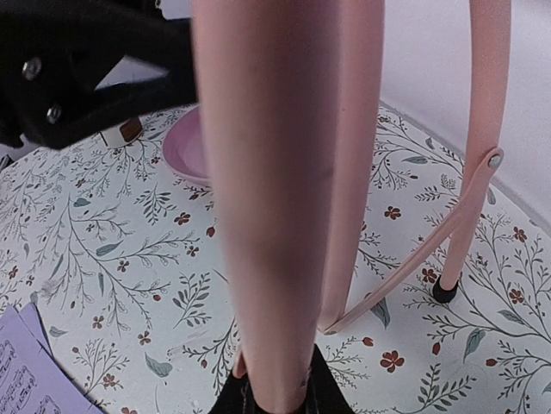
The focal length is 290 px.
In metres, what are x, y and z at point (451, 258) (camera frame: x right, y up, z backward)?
(0.110, -0.033, -0.159)

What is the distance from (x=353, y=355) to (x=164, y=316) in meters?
0.153

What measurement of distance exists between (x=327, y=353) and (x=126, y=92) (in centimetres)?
19.9

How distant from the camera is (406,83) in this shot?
1.263ft

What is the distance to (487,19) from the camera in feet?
0.220

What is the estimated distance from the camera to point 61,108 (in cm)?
8.1

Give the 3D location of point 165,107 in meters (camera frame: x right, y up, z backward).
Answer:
(-0.035, 0.031, -0.084)

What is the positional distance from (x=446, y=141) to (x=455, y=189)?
0.362ft

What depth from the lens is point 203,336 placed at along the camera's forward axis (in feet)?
0.683

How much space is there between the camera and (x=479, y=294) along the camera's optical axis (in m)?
0.201

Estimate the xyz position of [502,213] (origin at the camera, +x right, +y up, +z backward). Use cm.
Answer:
(24.4, -0.9, -25.2)

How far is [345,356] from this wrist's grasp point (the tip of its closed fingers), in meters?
0.120

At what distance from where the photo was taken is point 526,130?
0.787 feet

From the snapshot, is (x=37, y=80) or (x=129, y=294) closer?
(x=37, y=80)

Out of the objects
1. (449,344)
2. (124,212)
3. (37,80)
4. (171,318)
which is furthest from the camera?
(124,212)

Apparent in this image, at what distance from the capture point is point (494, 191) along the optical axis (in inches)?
10.77

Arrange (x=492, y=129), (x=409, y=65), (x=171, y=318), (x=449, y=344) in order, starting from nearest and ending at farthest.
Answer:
(x=492, y=129) < (x=449, y=344) < (x=171, y=318) < (x=409, y=65)

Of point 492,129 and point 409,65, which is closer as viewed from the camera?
point 492,129

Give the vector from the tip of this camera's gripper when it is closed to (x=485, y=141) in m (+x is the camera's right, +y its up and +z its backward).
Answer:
(0.083, 0.078, -0.002)

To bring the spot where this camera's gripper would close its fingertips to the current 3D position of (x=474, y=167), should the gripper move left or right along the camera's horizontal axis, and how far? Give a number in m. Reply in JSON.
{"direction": "right", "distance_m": 0.084}

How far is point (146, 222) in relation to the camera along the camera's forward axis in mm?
297

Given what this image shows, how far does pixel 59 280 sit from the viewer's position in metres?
0.252

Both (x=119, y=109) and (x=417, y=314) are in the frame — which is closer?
(x=119, y=109)

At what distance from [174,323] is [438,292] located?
0.213 metres

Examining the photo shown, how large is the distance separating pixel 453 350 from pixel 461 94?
302 mm

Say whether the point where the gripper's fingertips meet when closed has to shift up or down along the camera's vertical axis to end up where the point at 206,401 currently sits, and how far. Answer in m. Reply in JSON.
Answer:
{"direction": "down", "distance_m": 0.087}

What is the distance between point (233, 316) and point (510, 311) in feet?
0.774
